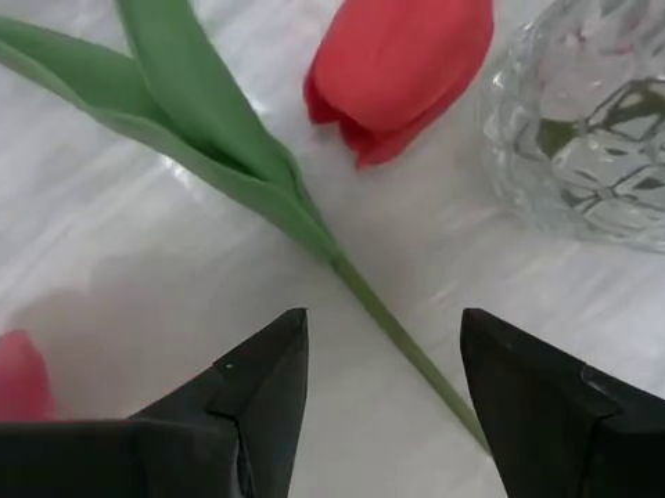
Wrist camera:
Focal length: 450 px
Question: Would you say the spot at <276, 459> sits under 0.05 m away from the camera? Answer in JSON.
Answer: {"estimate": false}

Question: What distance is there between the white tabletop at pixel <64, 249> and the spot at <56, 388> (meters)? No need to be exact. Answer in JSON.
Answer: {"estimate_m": 0.03}

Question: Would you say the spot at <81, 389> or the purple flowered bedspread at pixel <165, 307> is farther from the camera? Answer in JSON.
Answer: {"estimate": null}

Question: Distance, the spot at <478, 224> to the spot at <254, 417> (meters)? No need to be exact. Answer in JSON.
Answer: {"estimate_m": 0.08}

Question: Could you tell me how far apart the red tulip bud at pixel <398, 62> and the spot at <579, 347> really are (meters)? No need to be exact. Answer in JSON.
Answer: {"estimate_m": 0.10}

